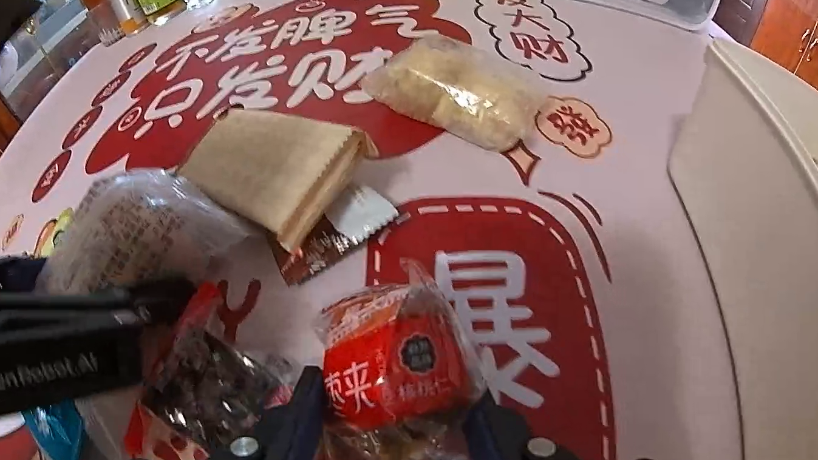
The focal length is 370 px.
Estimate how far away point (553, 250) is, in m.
0.143
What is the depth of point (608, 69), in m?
0.206
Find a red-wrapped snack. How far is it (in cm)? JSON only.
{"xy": [401, 372], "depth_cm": 8.8}
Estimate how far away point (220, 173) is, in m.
0.152
